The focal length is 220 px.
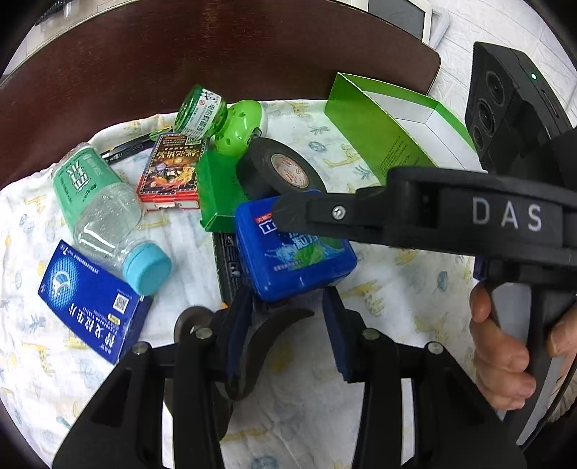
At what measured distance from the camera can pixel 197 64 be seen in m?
0.154

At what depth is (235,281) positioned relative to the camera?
0.414 ft

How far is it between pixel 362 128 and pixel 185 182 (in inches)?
7.49

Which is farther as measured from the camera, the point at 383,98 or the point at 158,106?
the point at 383,98

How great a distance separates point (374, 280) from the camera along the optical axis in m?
0.157

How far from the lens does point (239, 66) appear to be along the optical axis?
18.1 centimetres

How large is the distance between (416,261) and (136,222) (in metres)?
0.231

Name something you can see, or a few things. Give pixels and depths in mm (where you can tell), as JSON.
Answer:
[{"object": "printed cloth", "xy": [397, 306], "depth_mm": 149}, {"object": "bottle", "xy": [97, 209]}, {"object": "card pack", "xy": [169, 169], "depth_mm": 153}, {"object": "green vaporiser", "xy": [216, 118], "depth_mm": 144}, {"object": "worktop", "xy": [180, 53]}, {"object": "blue box", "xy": [90, 302]}]

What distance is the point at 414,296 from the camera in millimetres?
157

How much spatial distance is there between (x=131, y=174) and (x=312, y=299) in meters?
0.189

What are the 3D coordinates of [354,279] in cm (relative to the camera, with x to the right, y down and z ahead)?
(4.7, 3.2, 15.4)

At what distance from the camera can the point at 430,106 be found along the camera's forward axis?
0.301 metres

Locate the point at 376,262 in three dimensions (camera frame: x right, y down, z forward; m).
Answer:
(0.069, 0.021, 0.165)

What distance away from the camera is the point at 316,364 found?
0.119 metres

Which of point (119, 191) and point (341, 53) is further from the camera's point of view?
point (341, 53)

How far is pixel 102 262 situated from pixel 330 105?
29.5 centimetres

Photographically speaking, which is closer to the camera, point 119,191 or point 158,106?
point 119,191

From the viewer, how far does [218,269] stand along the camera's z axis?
12.9cm
